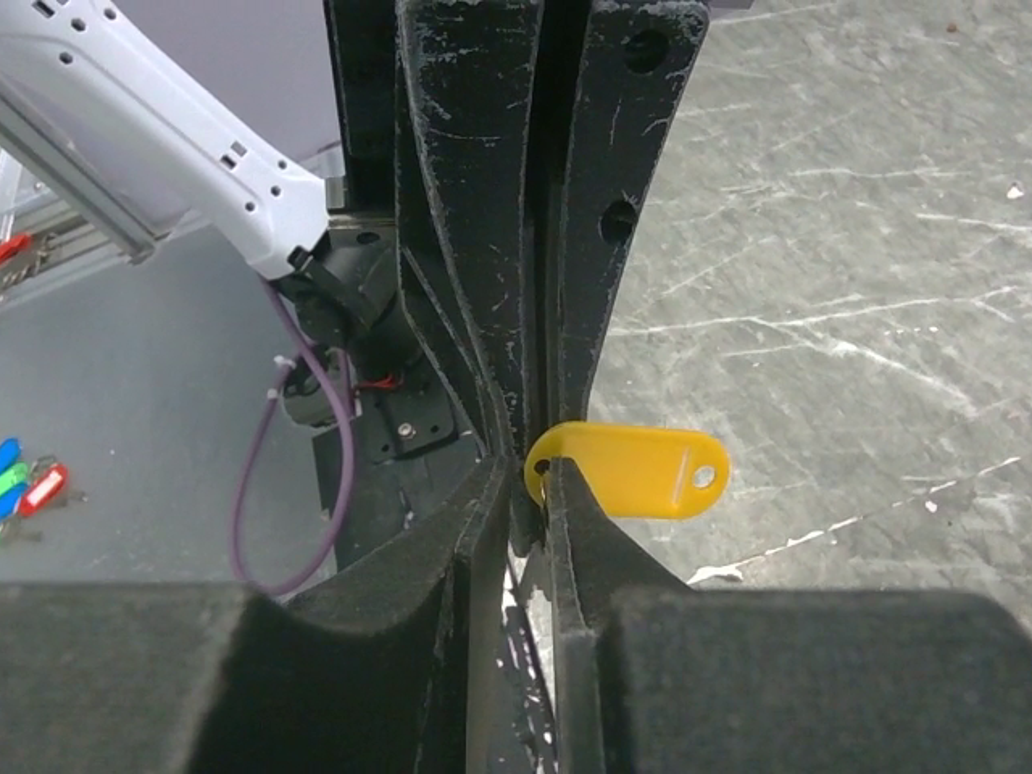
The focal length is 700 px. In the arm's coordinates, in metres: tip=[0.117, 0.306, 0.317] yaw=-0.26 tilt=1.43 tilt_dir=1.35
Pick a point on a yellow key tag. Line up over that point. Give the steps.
Yellow key tag: pixel (640, 470)
Spot straight below the gripper: (680, 691)
Error right in the image ≈ 0.023 m (as if seen from straight overhead; perspective puts the point's pixel left of the landing spot)
Error up in the image ≈ 0.002 m
Image right, in the arm's axes = (cos(yaw), sin(yaw)) = (cos(-0.26), sin(-0.26)) = (0.966, -0.257)
Image up, in the arm's axes = (-sin(yaw), cos(yaw)) = (0.257, 0.966)
Move = error right · image right + error up · image up = 0.023 · (0.966, -0.257) + 0.002 · (0.257, 0.966) = (0.023, -0.004) m
Target = tip + move = (0.117, 0.306) + (0.023, -0.004) = (0.140, 0.302) m
Distance to move = √(0.023² + (-0.004)²) = 0.023 m
Lined up before moving (within 0.02 m)? 0.023 ≥ 0.02, so no
